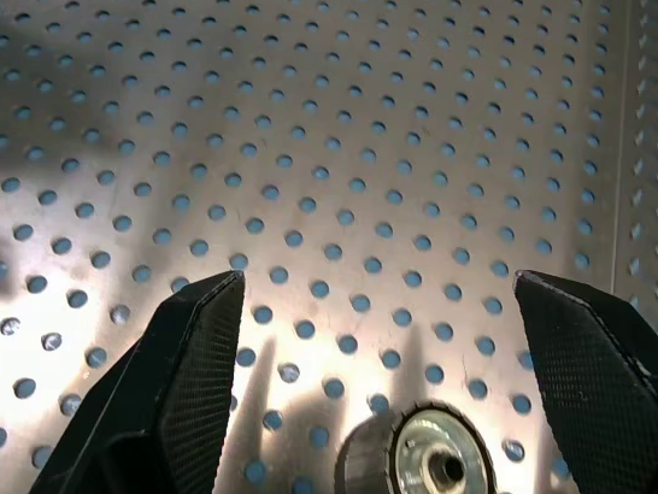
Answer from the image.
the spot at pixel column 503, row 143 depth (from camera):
8.5 inches
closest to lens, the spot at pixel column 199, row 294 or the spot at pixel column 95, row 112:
The spot at pixel column 199, row 294
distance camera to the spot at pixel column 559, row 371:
3.4 inches
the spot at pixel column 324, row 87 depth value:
8.4 inches
